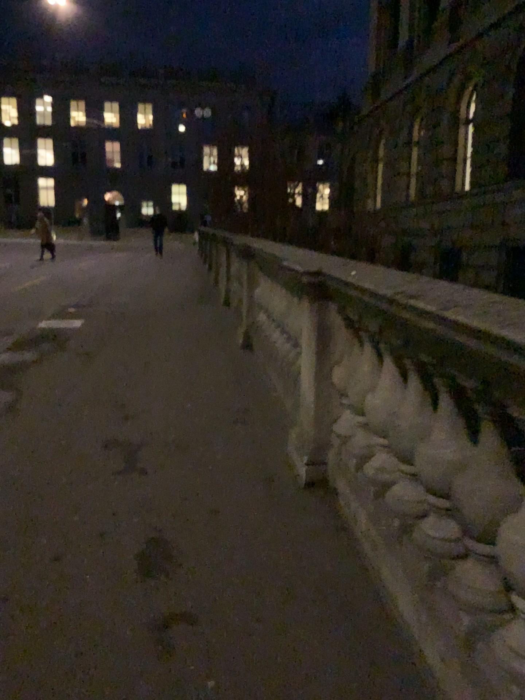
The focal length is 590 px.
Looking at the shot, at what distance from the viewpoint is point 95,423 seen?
3691 millimetres

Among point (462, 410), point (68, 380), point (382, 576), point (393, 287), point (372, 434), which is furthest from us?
point (68, 380)

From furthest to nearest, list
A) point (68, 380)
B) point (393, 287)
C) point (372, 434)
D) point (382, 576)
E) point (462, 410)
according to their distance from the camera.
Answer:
point (68, 380) → point (372, 434) → point (382, 576) → point (393, 287) → point (462, 410)

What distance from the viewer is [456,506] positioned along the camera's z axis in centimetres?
153

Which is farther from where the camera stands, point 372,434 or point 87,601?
point 372,434

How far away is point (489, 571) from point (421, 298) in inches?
29.3

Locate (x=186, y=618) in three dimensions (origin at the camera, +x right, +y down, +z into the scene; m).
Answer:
(-0.25, 0.90, 1.90)

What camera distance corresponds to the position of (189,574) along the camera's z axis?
2.14m

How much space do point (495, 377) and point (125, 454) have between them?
2.35 m

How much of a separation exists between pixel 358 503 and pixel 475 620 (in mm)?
872

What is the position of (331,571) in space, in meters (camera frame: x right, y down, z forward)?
(0.25, 0.83, 2.13)

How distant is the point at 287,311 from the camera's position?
469cm

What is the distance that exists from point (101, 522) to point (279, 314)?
2644 mm

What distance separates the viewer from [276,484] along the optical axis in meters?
2.86

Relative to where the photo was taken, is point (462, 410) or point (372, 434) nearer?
point (462, 410)

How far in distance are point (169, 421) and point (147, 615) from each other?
1.87 meters

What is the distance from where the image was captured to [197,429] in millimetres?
3607

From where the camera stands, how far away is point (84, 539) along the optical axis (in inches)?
93.9

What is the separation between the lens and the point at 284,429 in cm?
361

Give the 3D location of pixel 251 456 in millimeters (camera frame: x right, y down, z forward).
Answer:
(-54, 624, 3201)

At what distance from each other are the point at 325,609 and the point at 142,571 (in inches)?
27.1

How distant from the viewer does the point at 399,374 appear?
220 cm
